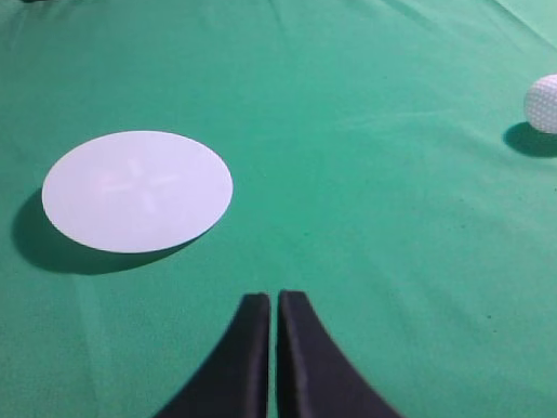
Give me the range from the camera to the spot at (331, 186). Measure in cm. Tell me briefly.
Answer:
Depth: 34.8 cm.
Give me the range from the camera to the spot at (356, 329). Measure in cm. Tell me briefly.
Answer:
Depth: 26.7 cm.
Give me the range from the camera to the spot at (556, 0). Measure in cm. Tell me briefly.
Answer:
Depth: 55.2 cm.
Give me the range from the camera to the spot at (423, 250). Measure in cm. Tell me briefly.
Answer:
Depth: 30.3 cm.
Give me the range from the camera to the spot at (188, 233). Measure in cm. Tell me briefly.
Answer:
Depth: 31.6 cm.
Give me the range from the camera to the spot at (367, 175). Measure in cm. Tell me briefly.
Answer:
Depth: 35.5 cm.
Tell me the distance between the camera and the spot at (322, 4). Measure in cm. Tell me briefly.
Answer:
About 57.5 cm from the camera.
